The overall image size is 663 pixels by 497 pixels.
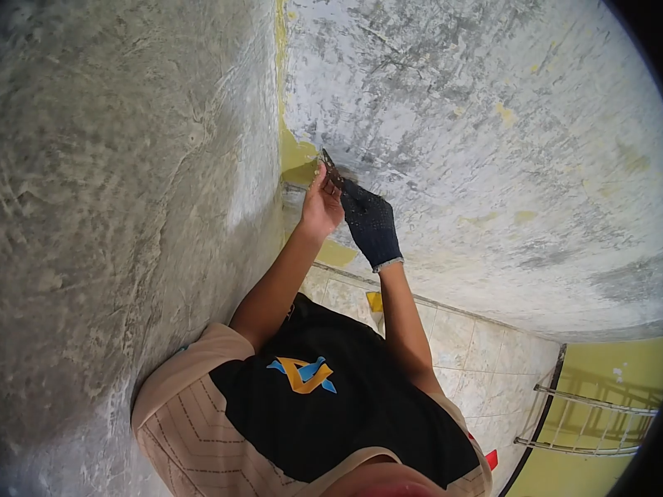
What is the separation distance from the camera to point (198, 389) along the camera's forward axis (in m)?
0.164

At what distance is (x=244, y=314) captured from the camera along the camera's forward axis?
431 mm

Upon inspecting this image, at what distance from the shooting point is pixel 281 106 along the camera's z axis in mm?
353

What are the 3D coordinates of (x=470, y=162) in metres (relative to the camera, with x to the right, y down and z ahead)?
(0.227, -0.135, 0.349)

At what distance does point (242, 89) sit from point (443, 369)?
186.4cm

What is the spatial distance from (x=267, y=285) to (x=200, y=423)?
1.055 feet

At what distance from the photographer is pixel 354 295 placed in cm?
151.7

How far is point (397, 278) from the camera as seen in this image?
402 millimetres

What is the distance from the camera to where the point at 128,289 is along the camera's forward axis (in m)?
0.123

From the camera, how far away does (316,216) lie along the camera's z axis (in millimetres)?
477

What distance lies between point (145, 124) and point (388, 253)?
1.173 ft

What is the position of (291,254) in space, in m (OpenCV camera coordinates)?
(-0.074, 0.011, 0.472)

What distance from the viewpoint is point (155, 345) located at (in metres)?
0.174

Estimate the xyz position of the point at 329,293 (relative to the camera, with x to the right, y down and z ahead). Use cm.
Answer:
(-1.2, 26.6, 148.7)

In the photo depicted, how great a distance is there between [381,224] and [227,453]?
0.358 metres

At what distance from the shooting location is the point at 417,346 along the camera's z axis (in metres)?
0.414

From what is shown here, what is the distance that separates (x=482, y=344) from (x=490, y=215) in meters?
1.616

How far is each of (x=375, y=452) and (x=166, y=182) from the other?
0.258 m
